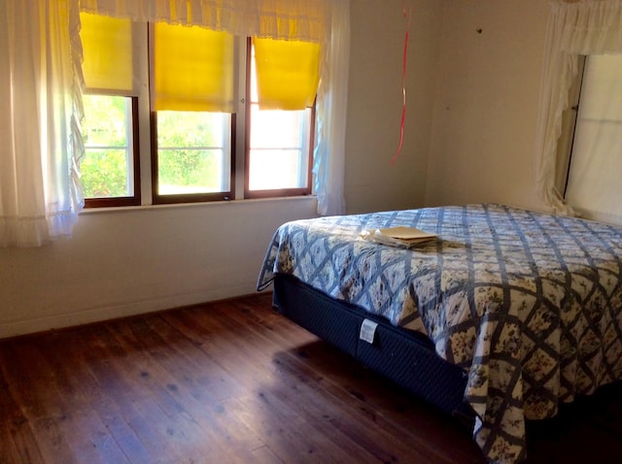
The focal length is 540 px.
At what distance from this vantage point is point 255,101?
3.70 m

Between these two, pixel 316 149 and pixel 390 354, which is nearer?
pixel 390 354

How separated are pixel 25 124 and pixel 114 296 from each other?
45.2 inches

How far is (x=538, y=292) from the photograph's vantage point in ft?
7.12

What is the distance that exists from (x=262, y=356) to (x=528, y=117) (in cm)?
266

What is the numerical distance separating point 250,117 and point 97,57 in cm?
106

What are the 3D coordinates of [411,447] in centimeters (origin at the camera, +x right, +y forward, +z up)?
(42, 225, -90)

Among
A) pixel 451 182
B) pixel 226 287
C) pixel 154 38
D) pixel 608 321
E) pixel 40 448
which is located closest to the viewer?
pixel 40 448

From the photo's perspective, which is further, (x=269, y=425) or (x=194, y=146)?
(x=194, y=146)

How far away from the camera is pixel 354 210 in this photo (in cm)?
441

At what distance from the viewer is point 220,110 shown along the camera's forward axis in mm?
3529

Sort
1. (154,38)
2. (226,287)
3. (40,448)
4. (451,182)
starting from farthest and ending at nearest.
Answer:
(451,182) → (226,287) → (154,38) → (40,448)

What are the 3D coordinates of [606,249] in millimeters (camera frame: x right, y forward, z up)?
(1518, 2768, -92)

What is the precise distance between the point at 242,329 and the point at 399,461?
4.80 feet

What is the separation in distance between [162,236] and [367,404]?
1.72 m

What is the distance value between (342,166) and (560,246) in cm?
175

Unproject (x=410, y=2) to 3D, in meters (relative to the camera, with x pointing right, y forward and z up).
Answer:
(0.80, 4.32, 1.84)

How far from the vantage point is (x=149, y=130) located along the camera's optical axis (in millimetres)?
3309

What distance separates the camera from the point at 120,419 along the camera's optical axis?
234 centimetres

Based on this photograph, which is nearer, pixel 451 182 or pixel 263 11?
pixel 263 11

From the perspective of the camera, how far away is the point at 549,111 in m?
3.81

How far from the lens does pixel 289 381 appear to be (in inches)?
108

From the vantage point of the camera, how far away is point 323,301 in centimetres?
288
